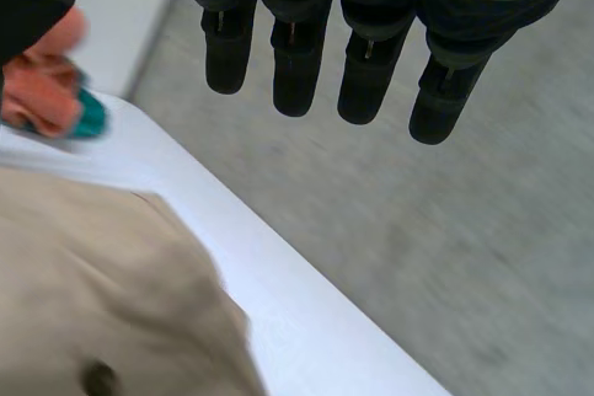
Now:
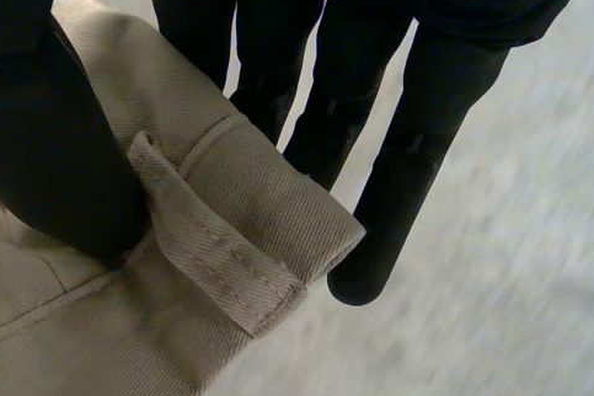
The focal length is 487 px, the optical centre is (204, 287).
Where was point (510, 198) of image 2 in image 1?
out of view
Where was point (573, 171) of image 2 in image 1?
out of view
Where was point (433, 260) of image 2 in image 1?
out of view
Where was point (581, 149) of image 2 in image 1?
out of view
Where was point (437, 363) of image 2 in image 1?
out of view
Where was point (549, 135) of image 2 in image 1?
out of view
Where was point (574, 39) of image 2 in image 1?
out of view
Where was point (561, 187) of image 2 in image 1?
out of view
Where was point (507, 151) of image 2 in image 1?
out of view
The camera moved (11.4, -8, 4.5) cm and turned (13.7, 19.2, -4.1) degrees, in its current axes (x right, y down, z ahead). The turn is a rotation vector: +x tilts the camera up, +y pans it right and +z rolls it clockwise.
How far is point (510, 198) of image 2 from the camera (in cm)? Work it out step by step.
Same point in image 1: out of view, so can't triangulate
Depth ≈ 51.6 cm
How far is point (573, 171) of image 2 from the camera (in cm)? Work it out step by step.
Same point in image 1: out of view, so can't triangulate
Depth ≈ 49.5 cm
